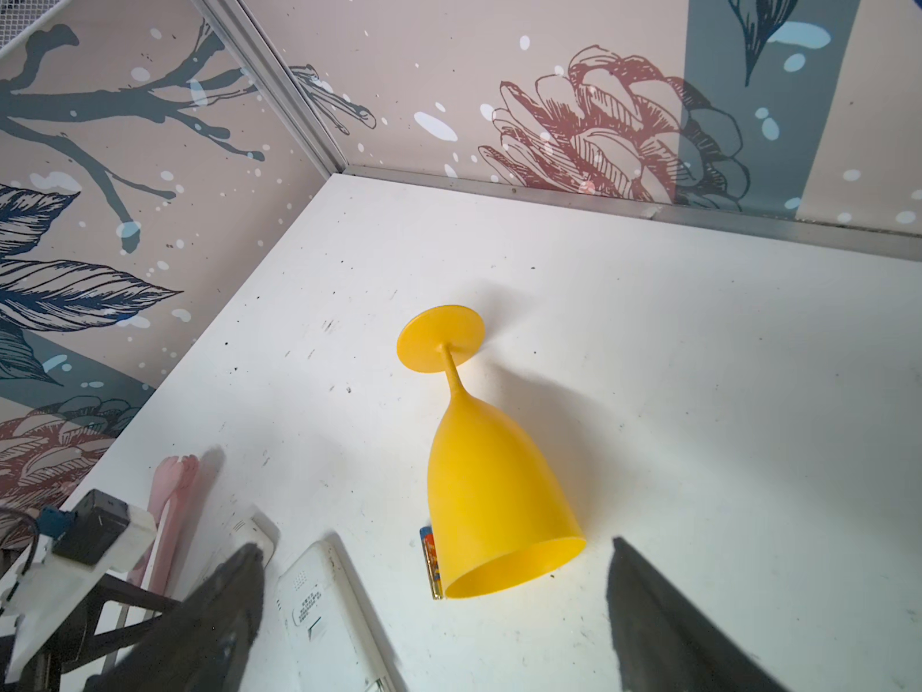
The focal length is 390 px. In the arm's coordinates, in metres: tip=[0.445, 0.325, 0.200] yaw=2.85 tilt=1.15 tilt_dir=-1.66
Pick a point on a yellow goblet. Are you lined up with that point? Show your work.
Yellow goblet: pixel (505, 529)
Spot straight below the gripper: (558, 612)
Gap right in the picture: about -0.007 m
Gap up in the picture: about 0.028 m
Picture right, in the arm's axes = (cos(yaw), sin(yaw)) = (cos(2.85), sin(2.85)) = (-0.958, 0.287)
Picture up, in the arm's axes = (-sin(yaw), cos(yaw)) = (-0.287, -0.958)
Move = gap right * picture right + gap up * picture up = -0.007 * (-0.958, 0.287) + 0.028 * (-0.287, -0.958) = (-0.001, -0.029) m
New position = tip + move = (0.445, 0.325) + (-0.001, -0.029) = (0.444, 0.296) m
Length of the move = sqrt((-0.001)^2 + (-0.029)^2) = 0.029 m
Lined up (within 0.02 m)? 0.029 >= 0.02, so no
